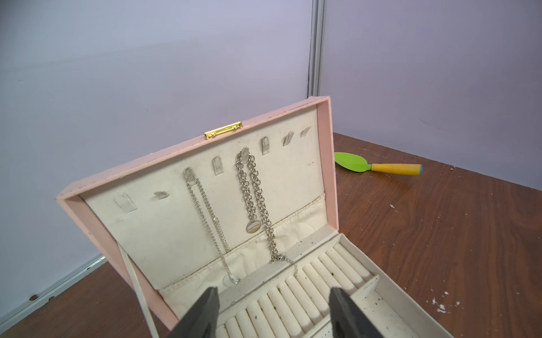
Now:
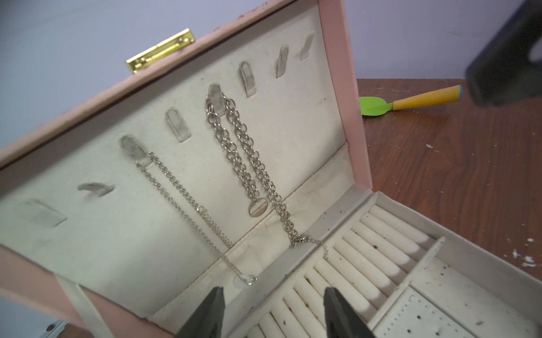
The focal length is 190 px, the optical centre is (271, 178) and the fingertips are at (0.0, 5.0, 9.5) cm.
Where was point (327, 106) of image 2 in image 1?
[314, 167]
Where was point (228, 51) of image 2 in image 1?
[257, 129]
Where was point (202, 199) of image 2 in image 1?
[218, 213]
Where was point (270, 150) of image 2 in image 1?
[270, 189]
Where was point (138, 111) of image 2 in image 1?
[198, 154]
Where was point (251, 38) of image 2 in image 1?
[272, 123]
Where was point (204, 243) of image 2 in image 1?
[211, 244]
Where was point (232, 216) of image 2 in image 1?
[234, 229]
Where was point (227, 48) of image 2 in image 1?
[257, 128]
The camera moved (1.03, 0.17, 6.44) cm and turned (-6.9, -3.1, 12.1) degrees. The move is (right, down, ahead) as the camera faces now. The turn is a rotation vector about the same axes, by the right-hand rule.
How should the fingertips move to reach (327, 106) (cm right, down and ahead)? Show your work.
In image 1: (314, 167)
Lens distortion: small, but non-square pixels can throw off triangulation
Depth by eye ≈ 20.3 cm
Right of the camera ≈ 6.0 cm
Down from the camera ≈ -7.2 cm
From the fingertips = (right, down, depth) - fingertips = (6.0, -7.2, 20.3) - (0.0, 5.0, 9.5) = (6.0, -12.2, 10.8) cm
Between the fingers? no
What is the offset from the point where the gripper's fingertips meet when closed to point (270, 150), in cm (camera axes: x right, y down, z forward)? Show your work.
In image 1: (270, 189)
Lens distortion: small, but non-square pixels can throw off triangulation
Depth by eye ≈ 18.2 cm
Right of the camera ≈ -0.1 cm
Down from the camera ≈ -2.5 cm
From the fingertips = (right, down, depth) - fingertips = (-0.1, -2.5, 18.2) - (0.0, 5.0, 9.5) = (-0.1, -7.5, 8.7) cm
Between the fingers? no
